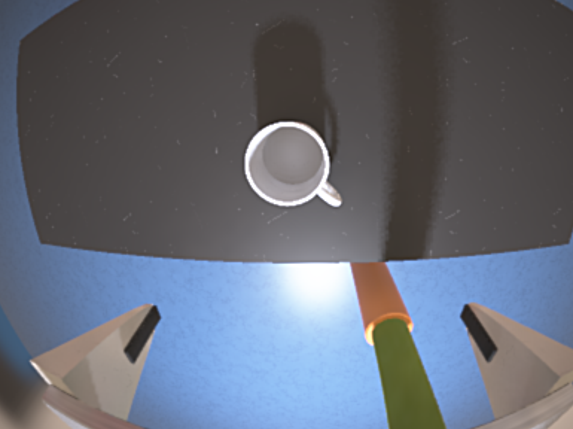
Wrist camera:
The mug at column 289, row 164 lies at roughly 35.8cm from the camera.
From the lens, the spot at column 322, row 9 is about 28.2cm away.
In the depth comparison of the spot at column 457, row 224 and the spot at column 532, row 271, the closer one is the spot at column 457, row 224.
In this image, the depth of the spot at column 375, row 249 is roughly 39.3cm.
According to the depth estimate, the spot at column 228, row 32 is 30.4cm from the camera.
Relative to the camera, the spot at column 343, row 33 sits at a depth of 29.2cm.
